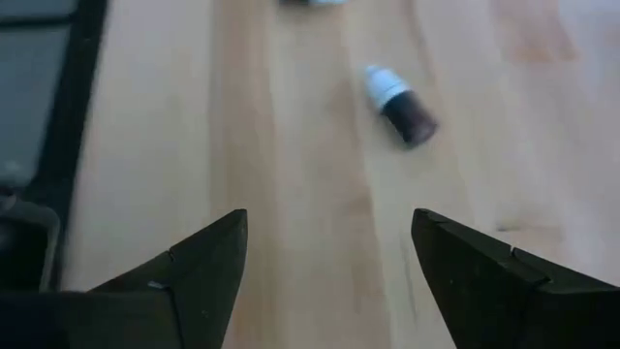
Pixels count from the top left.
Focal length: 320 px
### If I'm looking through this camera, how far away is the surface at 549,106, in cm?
around 17.0cm

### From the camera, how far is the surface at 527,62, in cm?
around 18.0cm

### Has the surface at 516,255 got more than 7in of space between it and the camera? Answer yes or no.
no

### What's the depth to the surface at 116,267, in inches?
around 5.3in

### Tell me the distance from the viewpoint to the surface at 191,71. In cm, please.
around 17.3cm

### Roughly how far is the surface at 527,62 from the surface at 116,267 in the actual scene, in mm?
around 239mm

